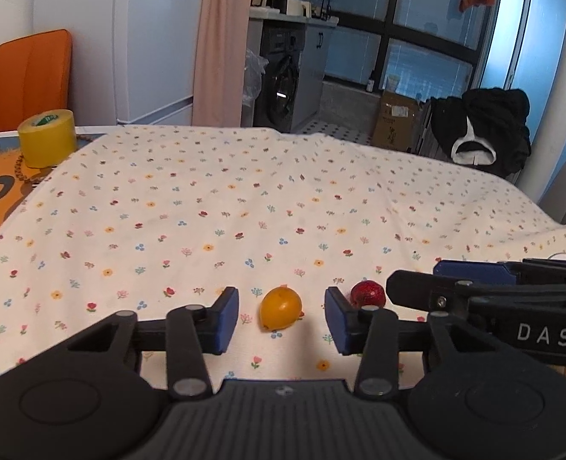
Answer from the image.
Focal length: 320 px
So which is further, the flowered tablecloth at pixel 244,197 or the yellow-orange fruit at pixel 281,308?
The flowered tablecloth is further away.
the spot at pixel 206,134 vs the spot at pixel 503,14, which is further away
The farther one is the spot at pixel 503,14.
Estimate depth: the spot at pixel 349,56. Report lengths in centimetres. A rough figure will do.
241 cm from the camera.
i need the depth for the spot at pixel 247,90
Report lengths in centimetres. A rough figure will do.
Approximately 134 cm.
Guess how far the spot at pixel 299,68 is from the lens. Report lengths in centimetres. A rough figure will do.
About 187 cm.
